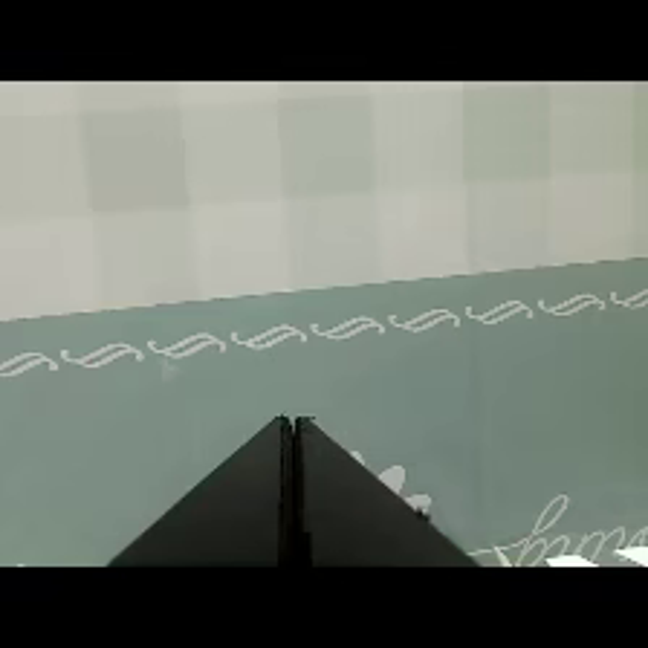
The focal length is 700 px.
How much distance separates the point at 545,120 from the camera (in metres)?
0.300

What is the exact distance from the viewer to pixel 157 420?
0.972ft

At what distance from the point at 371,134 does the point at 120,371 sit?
0.144 metres

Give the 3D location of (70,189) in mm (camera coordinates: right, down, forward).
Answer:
(-91, -58, 274)

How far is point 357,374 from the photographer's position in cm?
30.7

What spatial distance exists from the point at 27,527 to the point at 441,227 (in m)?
0.219

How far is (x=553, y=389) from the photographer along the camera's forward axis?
0.322m

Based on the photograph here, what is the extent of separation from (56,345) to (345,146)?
0.145m

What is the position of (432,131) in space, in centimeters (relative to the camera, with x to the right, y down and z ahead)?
(5.5, -8.6, 29.3)

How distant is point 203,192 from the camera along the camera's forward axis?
283 millimetres

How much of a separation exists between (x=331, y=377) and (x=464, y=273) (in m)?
0.074

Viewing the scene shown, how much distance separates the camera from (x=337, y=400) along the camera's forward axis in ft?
1.008

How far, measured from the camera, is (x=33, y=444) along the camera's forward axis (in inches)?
11.38

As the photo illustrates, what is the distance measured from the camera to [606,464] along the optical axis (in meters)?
0.333

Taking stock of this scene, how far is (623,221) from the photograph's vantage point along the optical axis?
31.4 cm

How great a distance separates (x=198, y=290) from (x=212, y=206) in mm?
35

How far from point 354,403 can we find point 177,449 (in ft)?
0.261

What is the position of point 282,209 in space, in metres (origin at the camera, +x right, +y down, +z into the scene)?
(-0.008, -0.052, 0.289)
